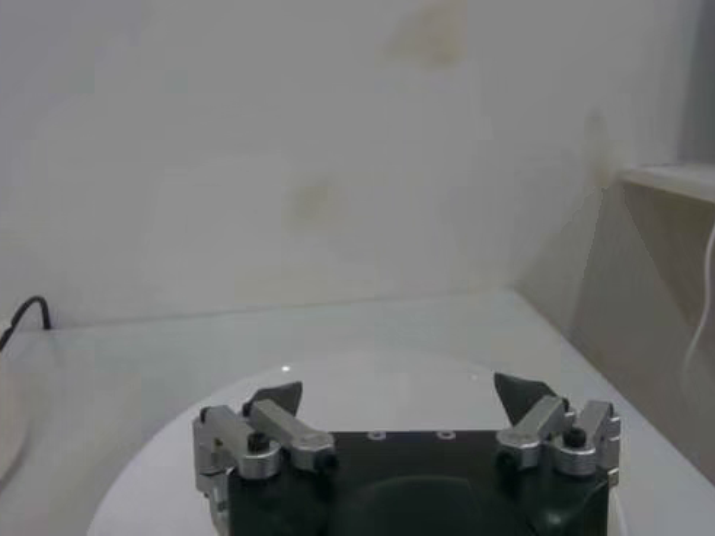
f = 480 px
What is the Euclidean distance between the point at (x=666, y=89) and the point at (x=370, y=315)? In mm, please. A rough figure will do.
464 millimeters.

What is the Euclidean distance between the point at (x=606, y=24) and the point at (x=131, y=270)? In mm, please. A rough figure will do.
649 millimeters.

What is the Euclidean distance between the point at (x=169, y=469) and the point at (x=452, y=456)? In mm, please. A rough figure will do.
258 millimeters.

